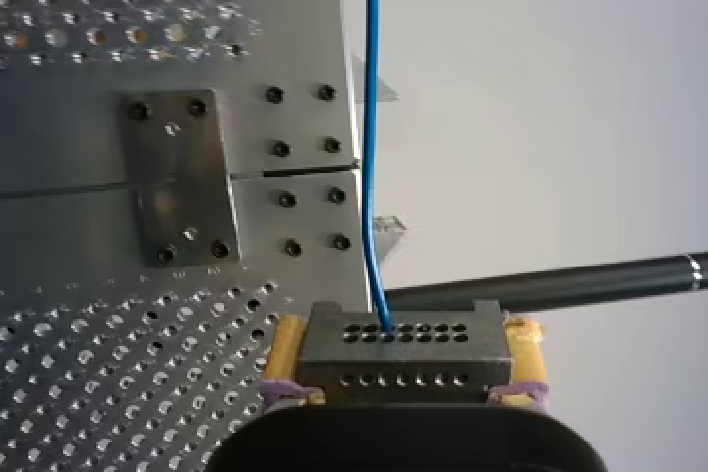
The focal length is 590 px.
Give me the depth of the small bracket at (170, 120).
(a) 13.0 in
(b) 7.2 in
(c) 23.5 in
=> (a) 13.0 in
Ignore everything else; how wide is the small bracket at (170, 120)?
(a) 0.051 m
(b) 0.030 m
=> (a) 0.051 m
